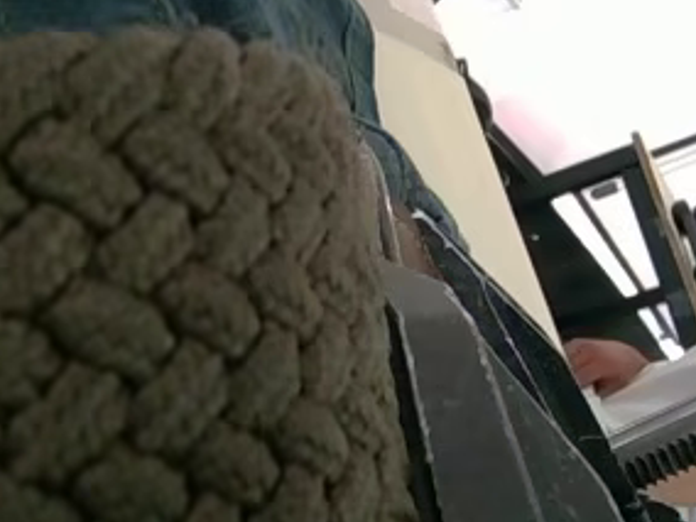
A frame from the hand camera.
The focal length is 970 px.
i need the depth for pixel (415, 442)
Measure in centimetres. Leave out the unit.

6.7

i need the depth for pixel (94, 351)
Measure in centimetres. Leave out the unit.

5.2

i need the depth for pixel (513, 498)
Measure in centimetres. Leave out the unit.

6.5

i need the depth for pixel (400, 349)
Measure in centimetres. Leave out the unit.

7.2

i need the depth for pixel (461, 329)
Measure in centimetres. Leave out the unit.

7.5

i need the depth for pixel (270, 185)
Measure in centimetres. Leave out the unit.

5.8

